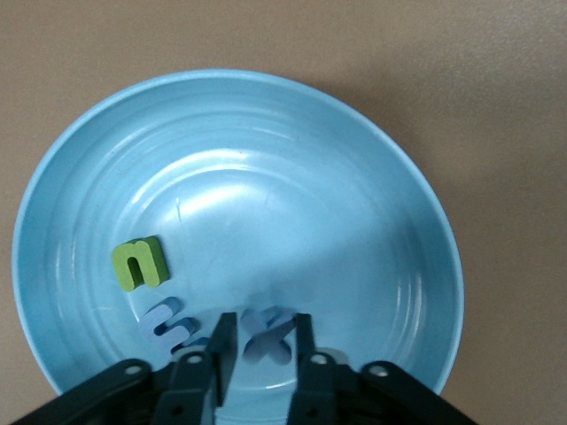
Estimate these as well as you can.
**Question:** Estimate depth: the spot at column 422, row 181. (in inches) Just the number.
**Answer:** 4.9

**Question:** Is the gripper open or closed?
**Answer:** The gripper is open, with a gap between its two black fingers.

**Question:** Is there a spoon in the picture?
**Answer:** No, there isn't one.

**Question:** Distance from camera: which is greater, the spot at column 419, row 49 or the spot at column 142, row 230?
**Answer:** spot at column 142, row 230

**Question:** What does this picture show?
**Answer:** A black gripper reaches over a light blue plate holding a green letter n and a couple of blue letter-shaped pieces, on a brown surface.

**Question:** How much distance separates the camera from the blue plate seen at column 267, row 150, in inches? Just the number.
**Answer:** 6.0

